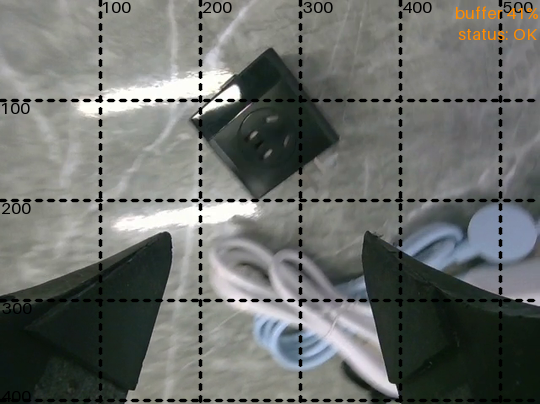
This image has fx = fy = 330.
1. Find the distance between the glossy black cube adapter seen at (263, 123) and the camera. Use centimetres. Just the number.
17.3
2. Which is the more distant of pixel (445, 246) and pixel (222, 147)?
pixel (445, 246)
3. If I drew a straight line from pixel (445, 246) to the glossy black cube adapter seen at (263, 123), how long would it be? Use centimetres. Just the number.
14.7
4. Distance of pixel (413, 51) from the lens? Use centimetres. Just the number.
20.6
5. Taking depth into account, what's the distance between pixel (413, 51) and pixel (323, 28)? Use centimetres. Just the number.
5.8
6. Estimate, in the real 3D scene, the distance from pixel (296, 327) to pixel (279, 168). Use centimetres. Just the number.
14.8
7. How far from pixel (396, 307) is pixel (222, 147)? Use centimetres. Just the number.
11.9
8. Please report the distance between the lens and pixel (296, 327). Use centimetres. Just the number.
26.8
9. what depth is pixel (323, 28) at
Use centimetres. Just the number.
20.7
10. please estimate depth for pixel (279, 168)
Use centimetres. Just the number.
18.4
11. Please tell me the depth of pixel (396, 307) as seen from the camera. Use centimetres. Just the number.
10.3
